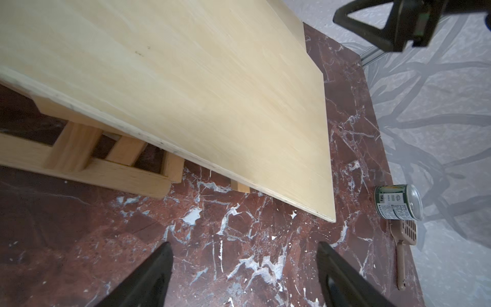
Prompt: how far r the fingers from the slat at (128, 147)
Response: About 12.9 cm from the slat at (128, 147).

Prompt: In which direction and by how much should the end effector translate sideways to align with the pale wooden board at (198, 75)?
Response: 4.3 cm left, approximately.

Prompt: How much left-right adjustment before the fingers are lined up with the wooden strip at (75, 143)?
Response: I'd say 12.0 cm left.

